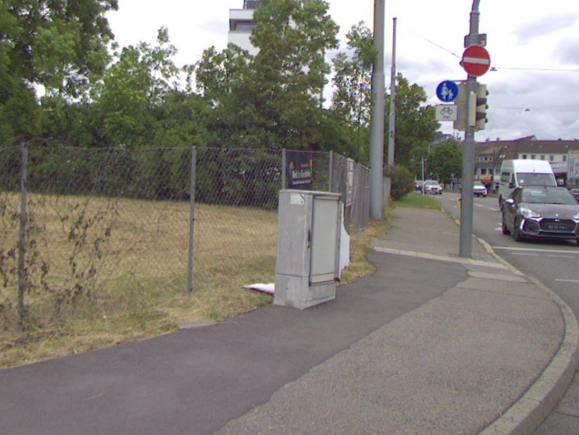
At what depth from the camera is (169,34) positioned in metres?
22.9

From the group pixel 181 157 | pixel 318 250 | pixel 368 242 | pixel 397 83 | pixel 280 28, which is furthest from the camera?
pixel 397 83

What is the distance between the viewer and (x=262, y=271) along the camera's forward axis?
351 inches

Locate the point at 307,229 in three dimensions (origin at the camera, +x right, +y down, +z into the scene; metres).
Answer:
(0.16, 0.11, 7.14)

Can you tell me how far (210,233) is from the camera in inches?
501

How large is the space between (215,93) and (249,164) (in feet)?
9.16

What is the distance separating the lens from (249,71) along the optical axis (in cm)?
2004

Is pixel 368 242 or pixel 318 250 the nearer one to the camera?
pixel 318 250

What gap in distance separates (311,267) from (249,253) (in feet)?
8.52

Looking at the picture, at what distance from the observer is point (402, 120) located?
5076 centimetres

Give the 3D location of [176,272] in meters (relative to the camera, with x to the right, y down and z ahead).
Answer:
(-1.29, 0.60, 7.93)

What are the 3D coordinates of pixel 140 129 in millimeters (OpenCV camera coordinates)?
(-4610, -2618, 21304)

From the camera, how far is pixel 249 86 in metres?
19.9

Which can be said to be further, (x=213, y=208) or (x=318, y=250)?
(x=213, y=208)

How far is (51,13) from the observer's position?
2991 centimetres

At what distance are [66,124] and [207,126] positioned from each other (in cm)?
595

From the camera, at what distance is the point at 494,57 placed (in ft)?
45.8

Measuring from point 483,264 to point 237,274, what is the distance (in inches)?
210

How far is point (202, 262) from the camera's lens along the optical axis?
342 inches

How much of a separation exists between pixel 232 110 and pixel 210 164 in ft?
5.54

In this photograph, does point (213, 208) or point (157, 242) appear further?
point (213, 208)

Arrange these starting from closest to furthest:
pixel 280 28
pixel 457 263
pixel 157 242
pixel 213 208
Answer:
pixel 157 242 → pixel 457 263 → pixel 213 208 → pixel 280 28

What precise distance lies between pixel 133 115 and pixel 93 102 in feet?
5.15
